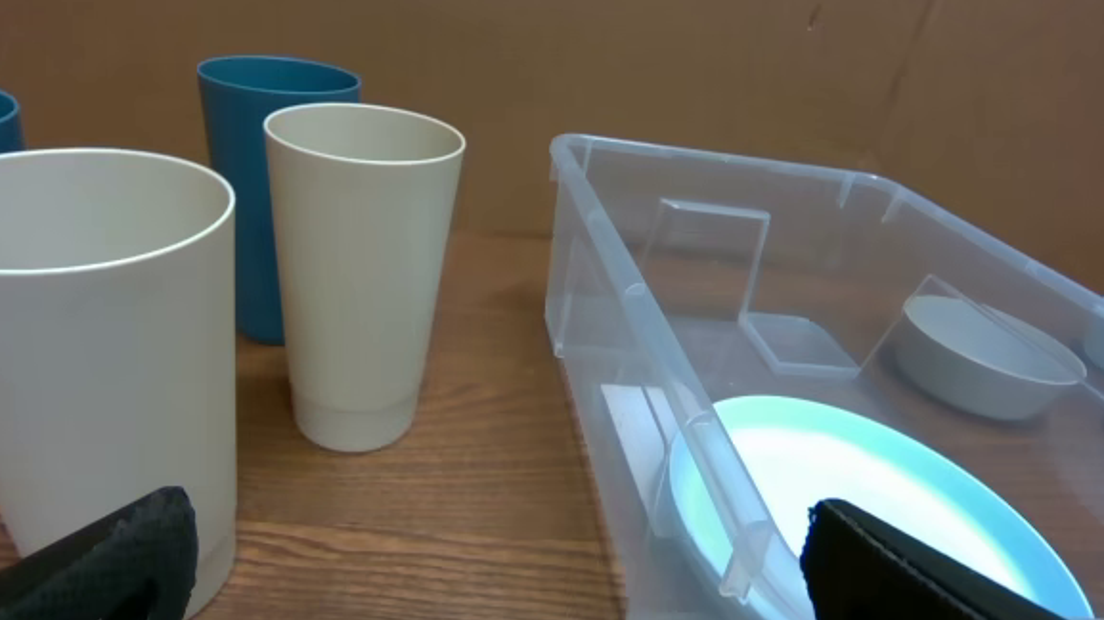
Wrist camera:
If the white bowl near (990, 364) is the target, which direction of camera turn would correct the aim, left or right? right
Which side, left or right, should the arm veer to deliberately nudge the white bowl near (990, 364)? right
